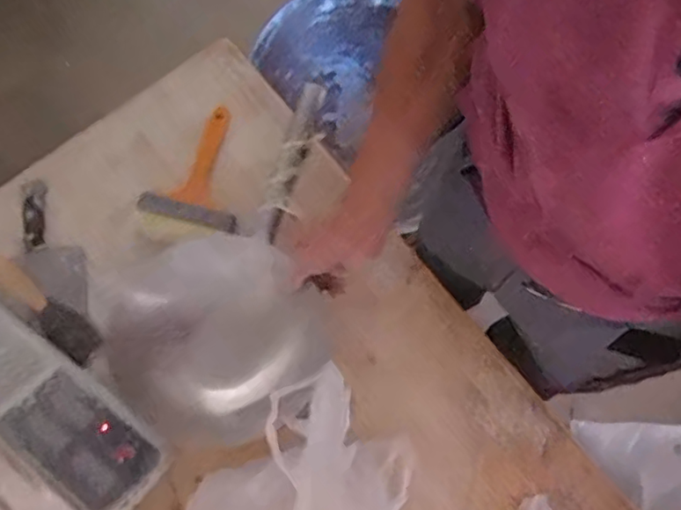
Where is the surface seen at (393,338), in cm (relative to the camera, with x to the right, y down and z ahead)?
(7.1, 11.1, 77.7)

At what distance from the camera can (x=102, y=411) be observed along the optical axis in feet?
2.23

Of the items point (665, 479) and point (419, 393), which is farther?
point (665, 479)

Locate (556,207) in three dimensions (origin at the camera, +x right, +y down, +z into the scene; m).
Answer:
(0.148, -0.033, 0.398)

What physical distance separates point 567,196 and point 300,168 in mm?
390

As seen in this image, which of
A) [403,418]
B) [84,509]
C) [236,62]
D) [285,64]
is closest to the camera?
[84,509]

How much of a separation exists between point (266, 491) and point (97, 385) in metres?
0.25

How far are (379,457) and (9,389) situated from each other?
43.7 centimetres

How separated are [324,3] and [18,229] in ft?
2.23

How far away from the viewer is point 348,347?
0.77 m

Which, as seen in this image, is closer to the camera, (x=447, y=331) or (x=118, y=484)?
(x=118, y=484)

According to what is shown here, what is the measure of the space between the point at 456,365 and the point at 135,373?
0.40 m

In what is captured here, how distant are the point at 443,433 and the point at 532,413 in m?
0.12

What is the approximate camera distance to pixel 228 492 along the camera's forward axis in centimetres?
60.2

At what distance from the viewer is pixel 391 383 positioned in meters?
0.77

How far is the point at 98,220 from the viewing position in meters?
0.78

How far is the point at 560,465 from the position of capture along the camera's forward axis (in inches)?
28.32

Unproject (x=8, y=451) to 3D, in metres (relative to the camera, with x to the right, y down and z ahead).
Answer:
(-0.361, 0.214, 0.632)

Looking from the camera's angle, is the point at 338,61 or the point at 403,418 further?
the point at 338,61

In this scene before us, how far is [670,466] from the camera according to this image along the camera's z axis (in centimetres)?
117.7

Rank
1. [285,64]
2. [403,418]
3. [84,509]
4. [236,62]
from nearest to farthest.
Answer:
[84,509]
[403,418]
[236,62]
[285,64]

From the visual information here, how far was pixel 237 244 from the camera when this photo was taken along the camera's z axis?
691 millimetres

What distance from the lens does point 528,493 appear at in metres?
0.71
